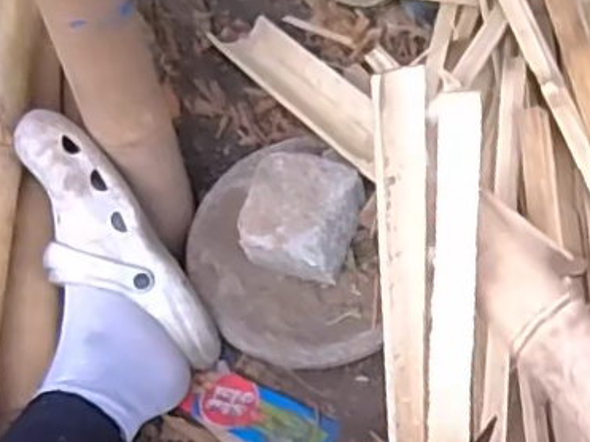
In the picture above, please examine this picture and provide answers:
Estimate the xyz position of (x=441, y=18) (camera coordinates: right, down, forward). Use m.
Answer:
(0.164, -0.226, 0.979)

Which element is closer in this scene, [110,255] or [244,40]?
[110,255]

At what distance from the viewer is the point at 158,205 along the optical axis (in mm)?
835

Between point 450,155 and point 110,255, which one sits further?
point 110,255

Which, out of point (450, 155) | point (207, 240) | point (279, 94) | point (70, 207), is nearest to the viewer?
point (450, 155)

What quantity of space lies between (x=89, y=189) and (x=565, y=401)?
0.454m

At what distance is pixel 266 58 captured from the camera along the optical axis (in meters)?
1.017

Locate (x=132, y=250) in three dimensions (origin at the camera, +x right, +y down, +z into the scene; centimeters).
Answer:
(-14.0, 2.6, 79.5)

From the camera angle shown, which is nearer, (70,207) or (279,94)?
(70,207)

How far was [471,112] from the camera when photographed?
1.446 feet

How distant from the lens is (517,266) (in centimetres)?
51.7

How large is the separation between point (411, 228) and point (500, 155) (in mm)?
380

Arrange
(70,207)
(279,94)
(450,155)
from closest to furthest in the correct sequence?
(450,155) < (70,207) < (279,94)

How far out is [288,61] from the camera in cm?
100.2

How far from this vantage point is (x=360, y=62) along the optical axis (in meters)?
1.004

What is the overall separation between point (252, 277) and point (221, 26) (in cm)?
36.6

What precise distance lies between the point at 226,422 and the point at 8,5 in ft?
1.487

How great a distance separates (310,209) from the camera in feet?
2.715

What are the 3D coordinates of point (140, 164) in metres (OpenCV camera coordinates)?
(-0.136, -0.050, 0.808)

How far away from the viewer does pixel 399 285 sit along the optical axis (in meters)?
0.523

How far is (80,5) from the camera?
0.668 metres

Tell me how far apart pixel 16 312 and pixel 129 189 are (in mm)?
147

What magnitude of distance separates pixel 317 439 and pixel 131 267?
0.771 feet
